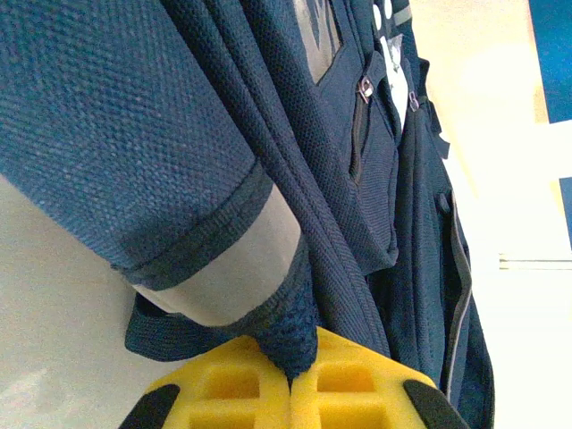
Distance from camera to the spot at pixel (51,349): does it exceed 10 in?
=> No
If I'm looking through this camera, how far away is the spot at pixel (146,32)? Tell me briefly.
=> Somewhere near 2.1 in.
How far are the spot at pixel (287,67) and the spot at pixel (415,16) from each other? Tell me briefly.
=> ~15.2 in
